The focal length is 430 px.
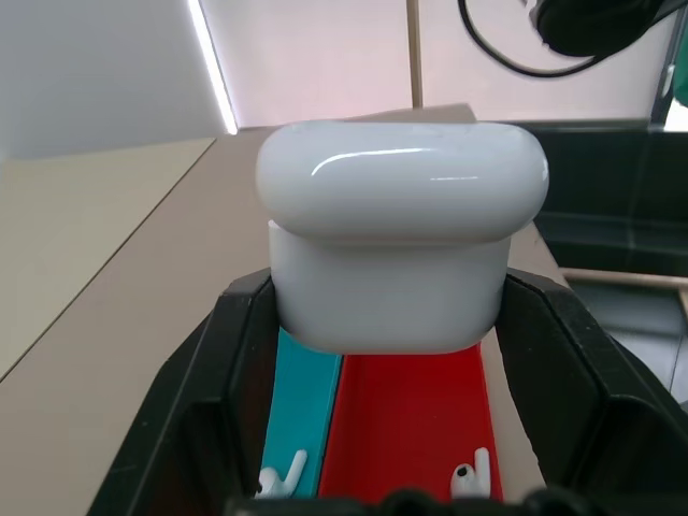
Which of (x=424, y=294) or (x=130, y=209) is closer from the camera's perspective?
(x=424, y=294)

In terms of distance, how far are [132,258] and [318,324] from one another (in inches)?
13.96

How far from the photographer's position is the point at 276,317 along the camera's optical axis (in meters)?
0.095

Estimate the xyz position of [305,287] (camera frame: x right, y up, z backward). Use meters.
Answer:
(-0.008, -0.006, -0.087)

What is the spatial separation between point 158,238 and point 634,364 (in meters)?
0.418

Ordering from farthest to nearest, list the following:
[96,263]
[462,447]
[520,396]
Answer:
[96,263] → [462,447] → [520,396]

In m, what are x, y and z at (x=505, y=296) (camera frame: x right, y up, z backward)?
(0.034, -0.008, -0.090)

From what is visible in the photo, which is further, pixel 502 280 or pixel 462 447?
pixel 462 447

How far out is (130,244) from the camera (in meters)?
0.411

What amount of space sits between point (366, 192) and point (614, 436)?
0.169 ft

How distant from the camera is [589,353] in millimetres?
64

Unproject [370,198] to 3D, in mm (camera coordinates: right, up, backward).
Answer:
(4, 10, -69)

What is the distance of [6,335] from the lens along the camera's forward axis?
0.318 metres

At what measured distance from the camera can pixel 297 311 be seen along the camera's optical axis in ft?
0.295

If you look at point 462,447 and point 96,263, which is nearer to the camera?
point 462,447

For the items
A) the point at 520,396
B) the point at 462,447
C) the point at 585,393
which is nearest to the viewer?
the point at 585,393

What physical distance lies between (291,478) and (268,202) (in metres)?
0.158

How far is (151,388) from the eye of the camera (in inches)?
2.47

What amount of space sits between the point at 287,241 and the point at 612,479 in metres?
0.066

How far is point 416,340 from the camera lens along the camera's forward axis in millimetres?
90

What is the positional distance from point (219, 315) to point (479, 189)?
4.8cm

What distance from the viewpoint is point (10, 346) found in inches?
12.11

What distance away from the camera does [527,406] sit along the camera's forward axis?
7.9 cm
